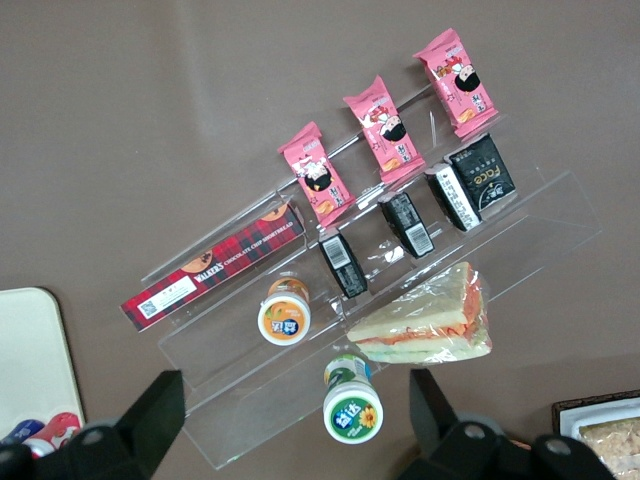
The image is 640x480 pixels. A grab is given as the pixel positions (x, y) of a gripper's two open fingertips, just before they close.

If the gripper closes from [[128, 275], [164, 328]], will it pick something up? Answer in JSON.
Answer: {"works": false, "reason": "off_balance"}

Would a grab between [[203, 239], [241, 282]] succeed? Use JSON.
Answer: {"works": true}

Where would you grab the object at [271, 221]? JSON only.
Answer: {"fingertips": [[203, 242], [231, 284]]}

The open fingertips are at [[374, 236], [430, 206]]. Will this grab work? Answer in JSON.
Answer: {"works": true}

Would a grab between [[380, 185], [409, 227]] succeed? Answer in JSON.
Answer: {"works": false, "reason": "finger_hits_object"}

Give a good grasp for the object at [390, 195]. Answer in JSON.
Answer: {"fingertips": [[383, 233], [423, 212]]}

